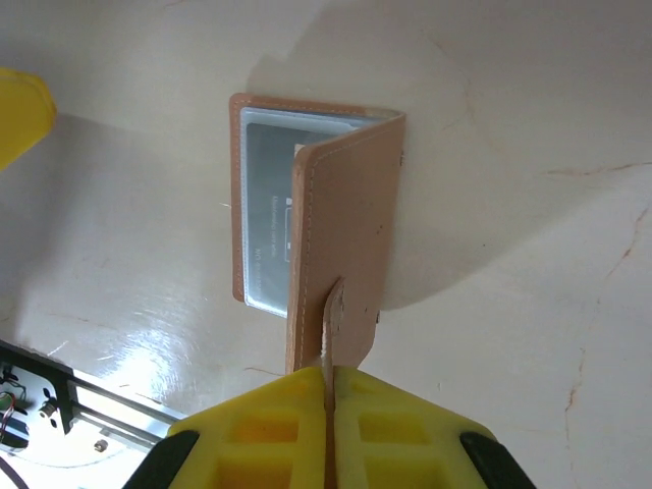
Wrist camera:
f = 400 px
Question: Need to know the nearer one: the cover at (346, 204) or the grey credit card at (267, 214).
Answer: cover

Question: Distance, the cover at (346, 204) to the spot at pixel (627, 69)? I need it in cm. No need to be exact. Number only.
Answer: 10

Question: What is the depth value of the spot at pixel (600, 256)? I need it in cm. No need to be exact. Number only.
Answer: 15

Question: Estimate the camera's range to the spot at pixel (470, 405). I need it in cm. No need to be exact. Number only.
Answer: 20

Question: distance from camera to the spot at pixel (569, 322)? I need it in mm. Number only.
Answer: 169

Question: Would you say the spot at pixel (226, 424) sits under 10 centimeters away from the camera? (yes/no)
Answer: yes

